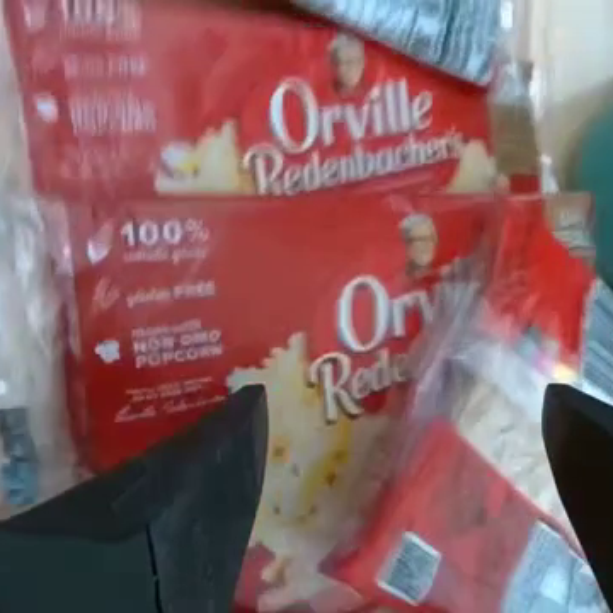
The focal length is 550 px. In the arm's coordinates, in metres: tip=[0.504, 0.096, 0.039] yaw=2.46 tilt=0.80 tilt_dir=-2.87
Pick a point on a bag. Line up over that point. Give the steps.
Bag: at (281, 343)
Going straight down, the gripper lands at: (366, 409)
Gap right in the picture ≈ -0.021 m
Gap up in the picture ≈ 0.012 m
Picture right, in the arm's axes = (cos(yaw), sin(yaw)) = (cos(2.46), sin(2.46)) = (-0.777, 0.630)
Picture up, in the arm's axes = (-sin(yaw), cos(yaw)) = (-0.630, -0.777)
Move = gap right × picture right + gap up × picture up = -0.021 × (-0.777, 0.630) + 0.012 × (-0.630, -0.777) = (0.009, -0.023) m
Target = tip + move = (0.504, 0.096) + (0.009, -0.023) = (0.513, 0.073) m
Distance to move = √(0.009² + (-0.023)²) = 0.025 m
Lined up before moving (within 0.02 m)? 0.025 ≥ 0.02, so no
